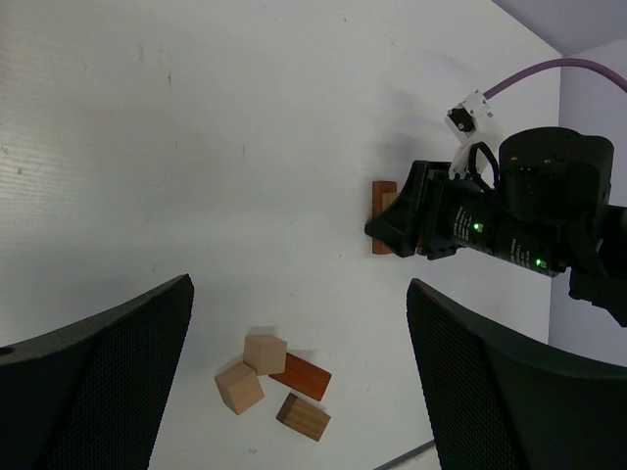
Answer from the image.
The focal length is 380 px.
- nearer of the reddish brick at pixel [302, 376] and the tower at pixel [382, 197]: The reddish brick
- point [137, 336] distance to camera: 103 mm
- distance from camera to the brown brick at pixel [304, 416]: 405 mm
- depth at point [466, 145]: 366 mm
- less depth (point [105, 378] vs point [306, 40]): Point [105, 378]
- depth to point [397, 226]: 419 mm
